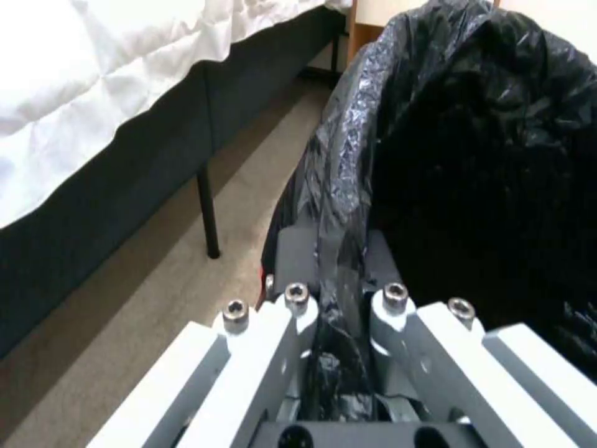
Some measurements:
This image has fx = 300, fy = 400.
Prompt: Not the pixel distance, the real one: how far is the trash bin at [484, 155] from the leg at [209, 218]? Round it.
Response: 54 centimetres.

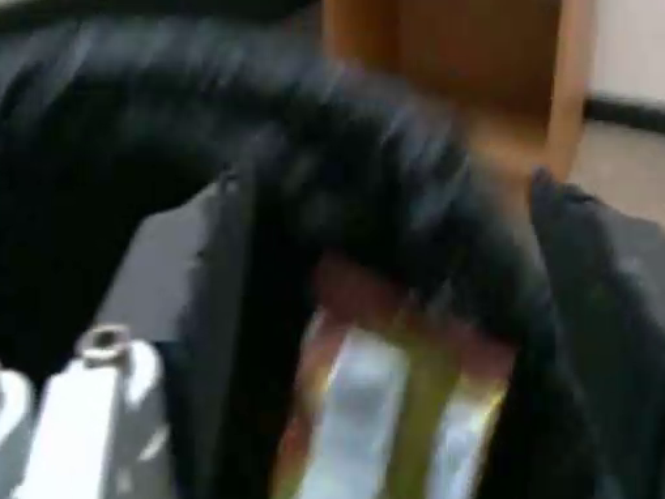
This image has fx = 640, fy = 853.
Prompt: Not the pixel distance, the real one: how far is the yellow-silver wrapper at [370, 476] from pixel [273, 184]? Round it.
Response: 8 centimetres.

